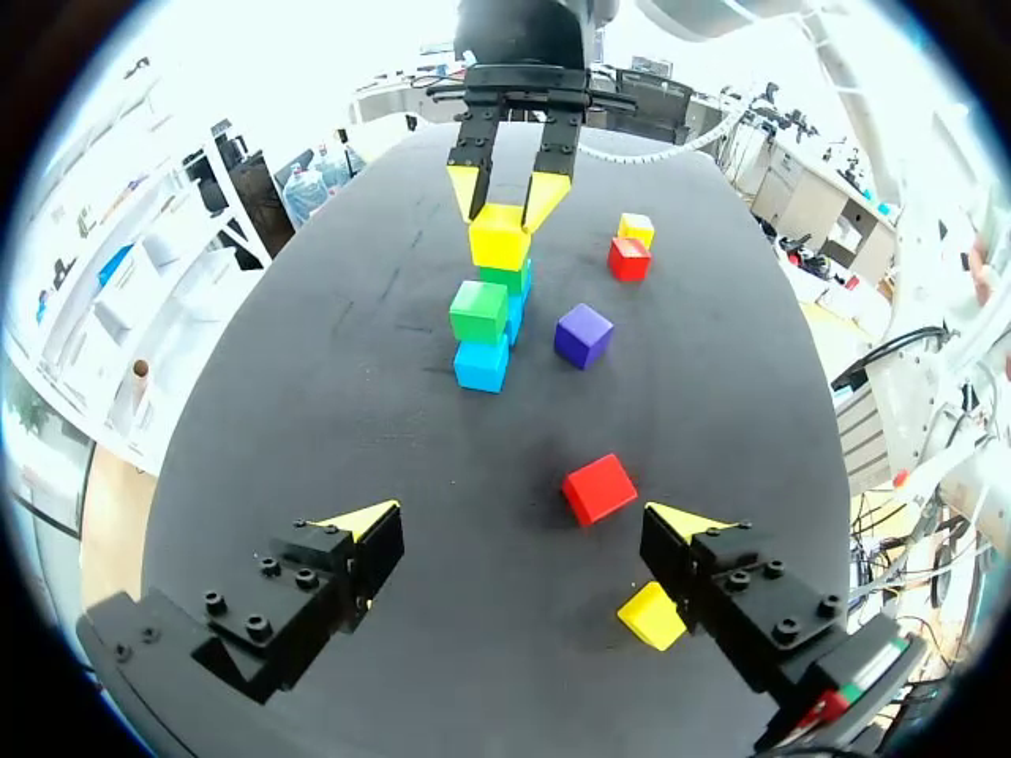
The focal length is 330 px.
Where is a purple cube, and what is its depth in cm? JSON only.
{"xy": [585, 330], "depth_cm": 22.7}
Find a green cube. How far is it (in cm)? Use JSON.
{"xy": [479, 311], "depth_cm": 19.8}
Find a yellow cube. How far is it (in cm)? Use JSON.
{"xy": [499, 243], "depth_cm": 18.2}
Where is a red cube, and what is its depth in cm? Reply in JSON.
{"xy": [594, 490], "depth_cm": 17.3}
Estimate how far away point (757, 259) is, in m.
0.336
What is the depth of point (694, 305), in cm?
28.5
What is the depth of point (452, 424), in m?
0.225
